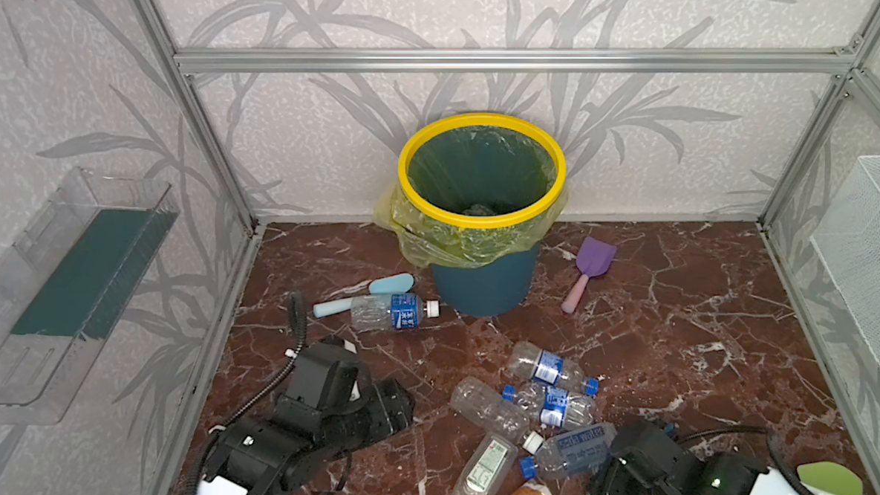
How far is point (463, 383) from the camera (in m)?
0.914
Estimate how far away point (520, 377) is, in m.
0.982
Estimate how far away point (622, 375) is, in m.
0.995
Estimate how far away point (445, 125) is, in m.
0.973
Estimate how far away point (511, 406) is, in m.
0.913
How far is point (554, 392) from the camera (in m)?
0.919
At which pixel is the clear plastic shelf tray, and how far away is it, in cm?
(18, 350), 64.4 cm
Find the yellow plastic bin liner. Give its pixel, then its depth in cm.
(447, 212), 82.5 cm
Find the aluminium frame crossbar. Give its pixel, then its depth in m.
(186, 60), 0.961 m
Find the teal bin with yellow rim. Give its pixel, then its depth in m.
(461, 169), 1.023 m
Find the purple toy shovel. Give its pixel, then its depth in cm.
(594, 258), 116.6 cm
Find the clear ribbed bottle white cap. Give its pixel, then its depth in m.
(467, 395), 0.902 m
